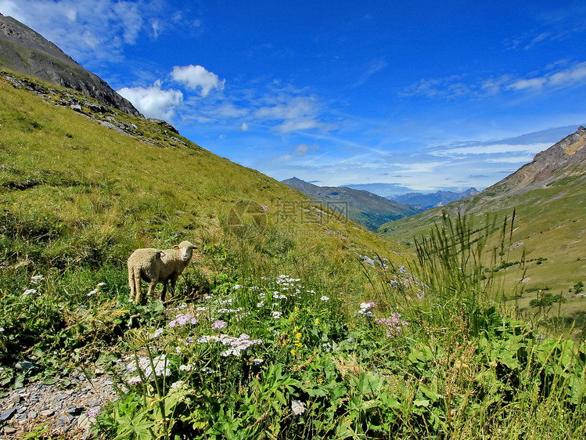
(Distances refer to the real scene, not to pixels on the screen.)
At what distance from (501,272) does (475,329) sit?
106cm

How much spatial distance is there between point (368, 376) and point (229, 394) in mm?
1274

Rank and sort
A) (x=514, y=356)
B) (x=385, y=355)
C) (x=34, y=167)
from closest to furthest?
(x=514, y=356), (x=385, y=355), (x=34, y=167)

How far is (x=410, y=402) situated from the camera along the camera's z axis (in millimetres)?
2191

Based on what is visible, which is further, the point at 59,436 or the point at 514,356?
the point at 514,356

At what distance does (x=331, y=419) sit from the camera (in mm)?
2396

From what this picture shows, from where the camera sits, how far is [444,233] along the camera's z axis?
3675mm

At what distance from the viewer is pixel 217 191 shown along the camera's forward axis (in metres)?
19.7

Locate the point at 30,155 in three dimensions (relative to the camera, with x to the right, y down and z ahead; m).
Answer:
(-11.34, -2.79, 11.81)

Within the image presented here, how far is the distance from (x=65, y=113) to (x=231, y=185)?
15.7m

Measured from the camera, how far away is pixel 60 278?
16.3 feet

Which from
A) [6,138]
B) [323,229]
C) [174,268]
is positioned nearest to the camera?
[174,268]

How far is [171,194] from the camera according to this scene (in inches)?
550

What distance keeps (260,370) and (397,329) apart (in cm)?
198

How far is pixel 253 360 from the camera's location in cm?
258

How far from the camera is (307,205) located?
113 feet

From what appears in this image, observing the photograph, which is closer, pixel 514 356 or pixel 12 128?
pixel 514 356

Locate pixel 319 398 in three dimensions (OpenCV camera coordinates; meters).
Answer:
(0.25, 1.72, 2.68)

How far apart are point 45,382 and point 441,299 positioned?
4.70 meters

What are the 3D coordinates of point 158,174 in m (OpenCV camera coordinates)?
(-8.64, -2.88, 17.67)

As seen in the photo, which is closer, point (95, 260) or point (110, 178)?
point (95, 260)

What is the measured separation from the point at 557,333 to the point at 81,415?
4.79 m

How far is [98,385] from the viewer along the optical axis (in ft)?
10.2
